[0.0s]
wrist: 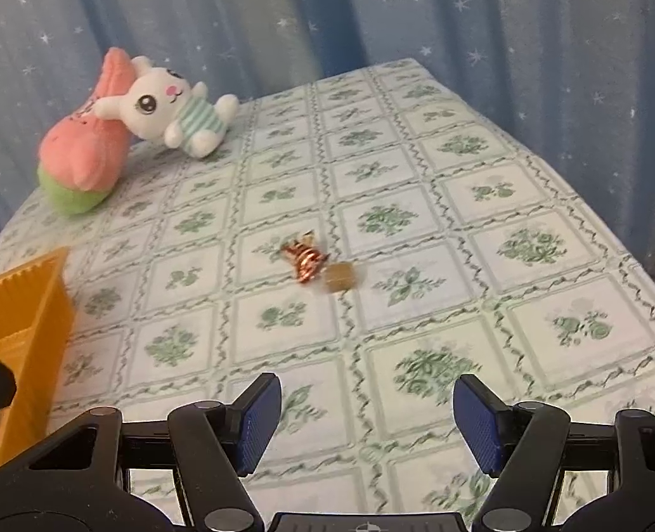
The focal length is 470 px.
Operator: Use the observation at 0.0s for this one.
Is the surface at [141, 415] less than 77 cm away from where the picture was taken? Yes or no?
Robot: Yes.
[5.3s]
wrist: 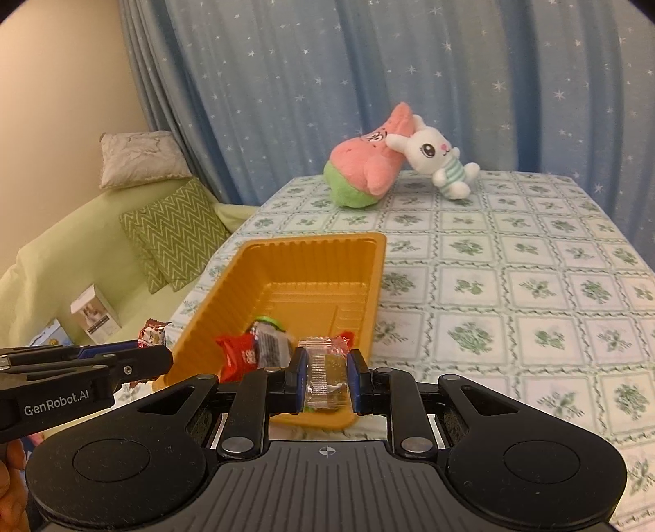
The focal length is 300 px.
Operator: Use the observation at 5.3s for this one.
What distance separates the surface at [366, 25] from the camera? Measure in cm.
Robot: 65.2 cm.
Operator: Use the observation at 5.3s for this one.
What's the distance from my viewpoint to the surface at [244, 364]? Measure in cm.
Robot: 29.5 cm.
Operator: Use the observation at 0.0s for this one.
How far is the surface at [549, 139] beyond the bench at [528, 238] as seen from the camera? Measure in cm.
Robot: 50.4 cm.
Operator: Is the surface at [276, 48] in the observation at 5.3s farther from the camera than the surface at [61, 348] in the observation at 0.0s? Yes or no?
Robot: Yes.
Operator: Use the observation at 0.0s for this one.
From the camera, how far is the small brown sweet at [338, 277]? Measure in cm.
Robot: 37.1 cm.
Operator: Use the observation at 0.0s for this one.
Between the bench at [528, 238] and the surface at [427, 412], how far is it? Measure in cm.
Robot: 17.1 cm.
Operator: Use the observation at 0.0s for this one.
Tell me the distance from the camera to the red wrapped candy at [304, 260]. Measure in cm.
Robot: 39.6 cm.
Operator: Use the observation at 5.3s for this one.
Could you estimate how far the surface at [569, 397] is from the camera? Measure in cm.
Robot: 21.9 cm.
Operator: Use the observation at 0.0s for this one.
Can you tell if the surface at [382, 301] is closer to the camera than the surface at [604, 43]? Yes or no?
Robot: Yes.
